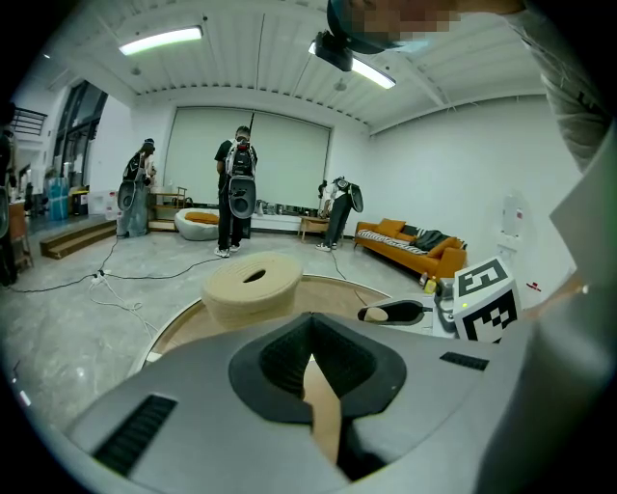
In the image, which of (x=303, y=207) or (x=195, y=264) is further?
(x=303, y=207)

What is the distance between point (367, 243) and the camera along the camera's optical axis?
2653 millimetres

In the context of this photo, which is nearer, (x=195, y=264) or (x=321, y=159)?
(x=195, y=264)

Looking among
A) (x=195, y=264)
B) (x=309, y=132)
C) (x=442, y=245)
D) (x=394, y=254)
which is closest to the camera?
(x=195, y=264)

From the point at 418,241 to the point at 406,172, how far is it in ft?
5.324

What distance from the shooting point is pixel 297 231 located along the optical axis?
3.467 m

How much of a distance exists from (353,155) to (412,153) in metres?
1.388

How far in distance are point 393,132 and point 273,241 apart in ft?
12.633

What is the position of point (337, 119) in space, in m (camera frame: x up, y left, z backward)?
(3.026, -0.701, -2.829)

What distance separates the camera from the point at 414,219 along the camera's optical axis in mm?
2415

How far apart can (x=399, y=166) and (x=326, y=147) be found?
178.9 centimetres

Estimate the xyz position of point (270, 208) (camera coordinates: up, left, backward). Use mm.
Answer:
(806, 860, -3157)

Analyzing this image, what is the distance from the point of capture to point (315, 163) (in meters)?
3.265

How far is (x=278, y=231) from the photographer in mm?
3321

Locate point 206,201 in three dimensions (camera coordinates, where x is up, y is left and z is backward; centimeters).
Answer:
(99.0, 231.3, -284.2)

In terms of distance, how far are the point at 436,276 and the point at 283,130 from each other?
154.67 inches

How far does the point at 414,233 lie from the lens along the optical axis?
2317 millimetres

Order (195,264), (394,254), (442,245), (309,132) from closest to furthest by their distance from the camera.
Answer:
(195,264) → (442,245) → (394,254) → (309,132)

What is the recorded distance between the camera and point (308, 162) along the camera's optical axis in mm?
3214

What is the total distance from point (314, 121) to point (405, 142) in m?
2.146

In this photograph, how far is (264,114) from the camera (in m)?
2.565

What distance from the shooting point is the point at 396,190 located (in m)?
2.803

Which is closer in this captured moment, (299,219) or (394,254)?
(394,254)
